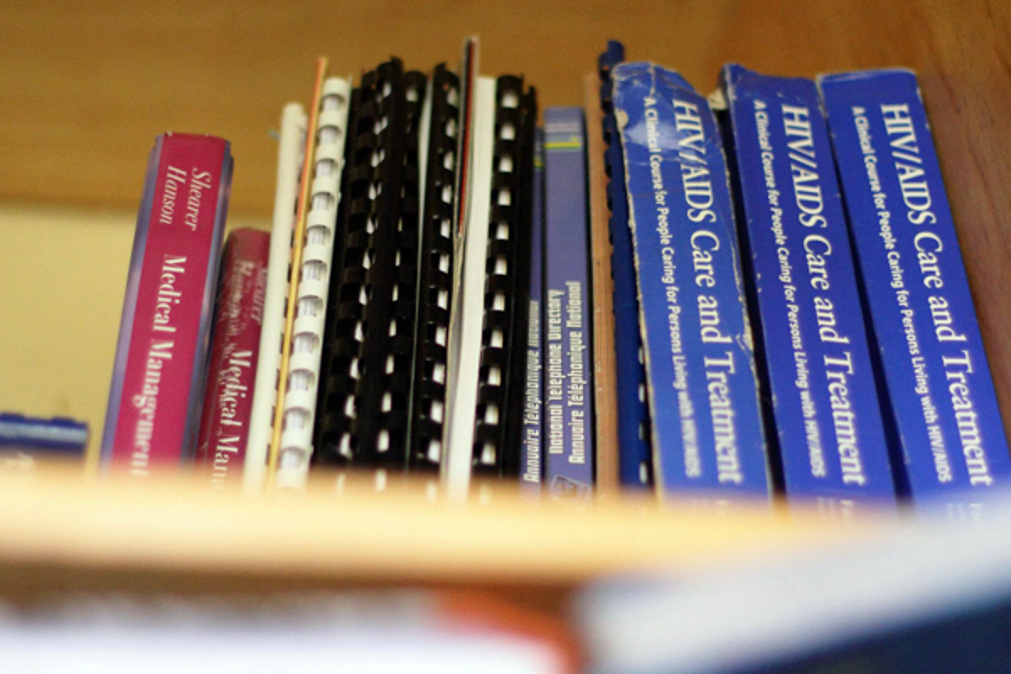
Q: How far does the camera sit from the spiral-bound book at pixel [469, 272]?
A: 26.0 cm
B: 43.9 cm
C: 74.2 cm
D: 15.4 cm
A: C
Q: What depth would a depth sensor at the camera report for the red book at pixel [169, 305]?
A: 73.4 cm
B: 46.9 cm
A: A
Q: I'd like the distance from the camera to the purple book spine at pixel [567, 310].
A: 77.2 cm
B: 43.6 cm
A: A
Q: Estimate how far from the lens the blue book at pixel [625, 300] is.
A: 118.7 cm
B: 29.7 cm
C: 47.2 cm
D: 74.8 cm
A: D
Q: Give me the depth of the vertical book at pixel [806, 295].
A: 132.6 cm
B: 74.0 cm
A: B
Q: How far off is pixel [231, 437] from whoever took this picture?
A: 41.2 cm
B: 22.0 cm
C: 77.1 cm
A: C
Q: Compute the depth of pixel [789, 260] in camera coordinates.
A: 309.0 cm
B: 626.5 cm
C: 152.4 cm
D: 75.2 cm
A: D
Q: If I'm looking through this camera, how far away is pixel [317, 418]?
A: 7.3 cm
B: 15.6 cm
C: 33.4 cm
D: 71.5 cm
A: D
